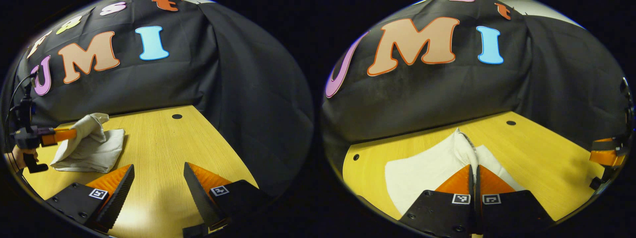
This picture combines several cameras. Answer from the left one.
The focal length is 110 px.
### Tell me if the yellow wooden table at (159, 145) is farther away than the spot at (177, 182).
yes

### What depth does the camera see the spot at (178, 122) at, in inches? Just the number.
20.4

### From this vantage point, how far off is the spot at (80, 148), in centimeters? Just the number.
32.9

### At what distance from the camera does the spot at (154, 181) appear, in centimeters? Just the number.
24.8

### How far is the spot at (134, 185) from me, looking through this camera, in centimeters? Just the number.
23.8

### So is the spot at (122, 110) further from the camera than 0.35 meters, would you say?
yes

